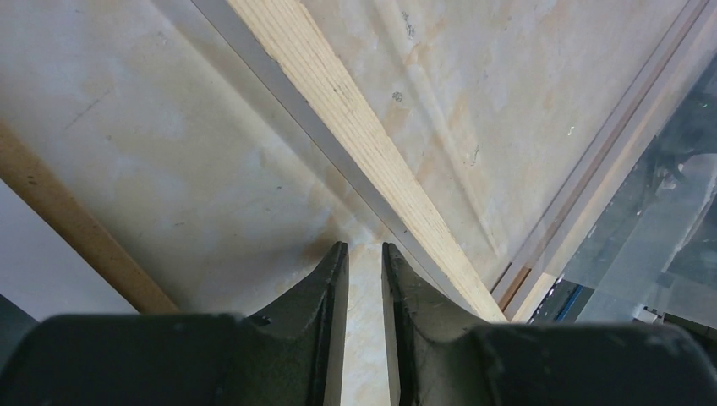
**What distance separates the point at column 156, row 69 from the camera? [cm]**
9.1 centimeters

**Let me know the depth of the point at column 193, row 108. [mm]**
99 millimeters

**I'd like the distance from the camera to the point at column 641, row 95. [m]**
0.305 meters

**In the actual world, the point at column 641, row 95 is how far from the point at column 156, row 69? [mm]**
362 millimeters

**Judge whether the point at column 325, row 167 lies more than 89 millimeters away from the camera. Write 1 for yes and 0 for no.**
1

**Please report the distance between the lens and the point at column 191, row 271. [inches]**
4.5 inches

